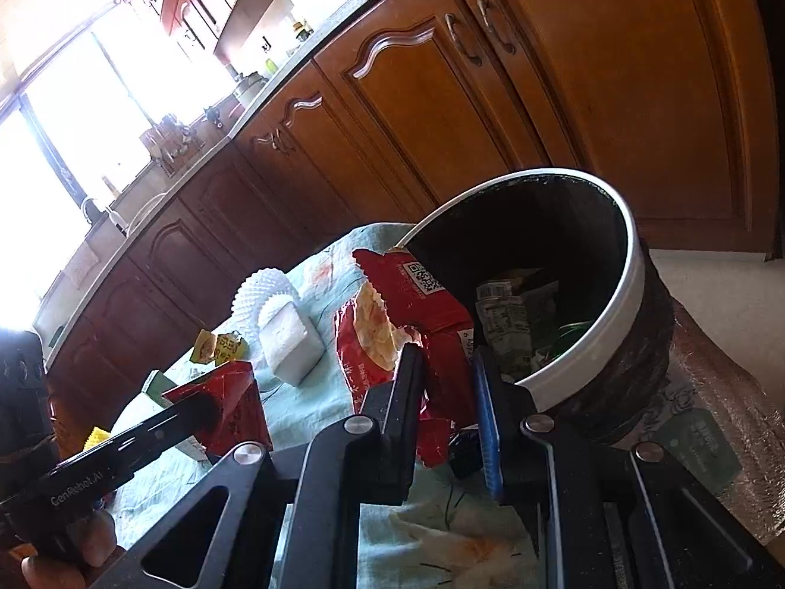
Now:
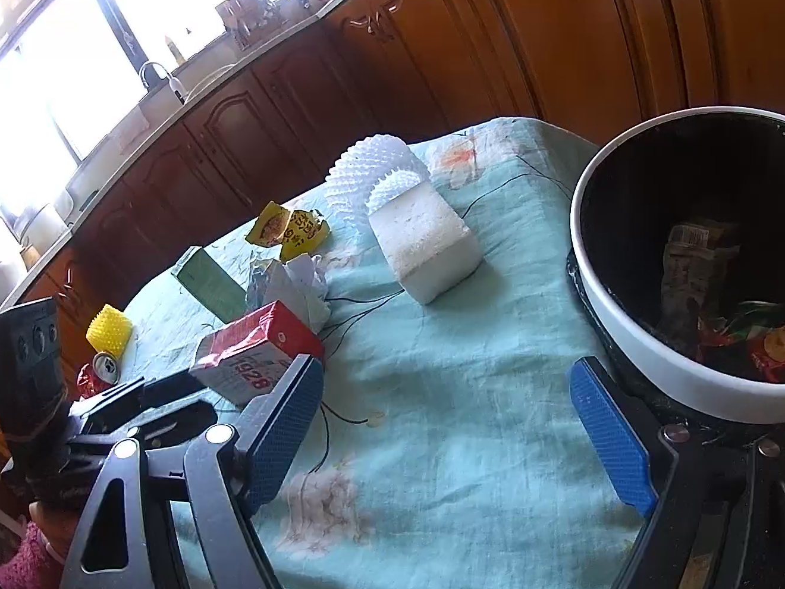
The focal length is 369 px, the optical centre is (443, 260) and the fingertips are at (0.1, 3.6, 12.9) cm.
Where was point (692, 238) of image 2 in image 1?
[499, 291]
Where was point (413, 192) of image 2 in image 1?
[282, 311]
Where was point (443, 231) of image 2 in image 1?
[294, 336]
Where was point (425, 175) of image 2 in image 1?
[294, 294]
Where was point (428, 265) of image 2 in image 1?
[287, 360]
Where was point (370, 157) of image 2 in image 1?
[255, 290]
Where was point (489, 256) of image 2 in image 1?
[329, 346]
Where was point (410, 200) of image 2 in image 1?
[280, 317]
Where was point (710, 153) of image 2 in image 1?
[490, 223]
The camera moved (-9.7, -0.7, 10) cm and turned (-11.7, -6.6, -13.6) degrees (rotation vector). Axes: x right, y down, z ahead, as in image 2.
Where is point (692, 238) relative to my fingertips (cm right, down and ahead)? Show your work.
In image 1: (499, 291)
Lens distortion: too large to triangulate
Depth ≈ 22.9 cm
Right of the camera ≈ 18.5 cm
Down from the camera ≈ -1.6 cm
Offset = (right, down, depth) − fingertips = (18.5, -1.6, 22.9) − (0.1, 3.6, 12.9) = (18.4, -5.2, 10.0) cm
Would the fingertips close on that exact spot? no
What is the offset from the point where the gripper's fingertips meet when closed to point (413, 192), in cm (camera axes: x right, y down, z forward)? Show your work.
In image 1: (282, 311)
Lens distortion: too large to triangulate
Depth ≈ 24.9 cm
Right of the camera = (x − centre x) × depth ÷ focal length = (413 − 443) × 24.9 ÷ 369 = -2.0 cm
Down from the camera = (y − centre y) × depth ÷ focal length = (192 − 260) × 24.9 ÷ 369 = -4.6 cm
Offset = (right, down, depth) − fingertips = (-2.0, -4.6, 24.9) − (0.1, 3.6, 12.9) = (-2.1, -8.2, 12.0) cm
Would the fingertips close on that exact spot? no
